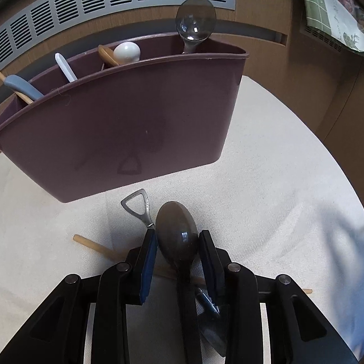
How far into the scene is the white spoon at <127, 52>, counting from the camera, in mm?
99 millimeters
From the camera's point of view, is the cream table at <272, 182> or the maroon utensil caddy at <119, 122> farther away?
the cream table
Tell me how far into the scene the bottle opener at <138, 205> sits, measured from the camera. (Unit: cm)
14.1 centimeters
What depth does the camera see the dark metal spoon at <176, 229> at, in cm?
11.3 centimeters
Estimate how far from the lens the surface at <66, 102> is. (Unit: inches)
2.7 inches
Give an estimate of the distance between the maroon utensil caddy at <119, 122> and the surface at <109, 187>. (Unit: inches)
2.8 inches
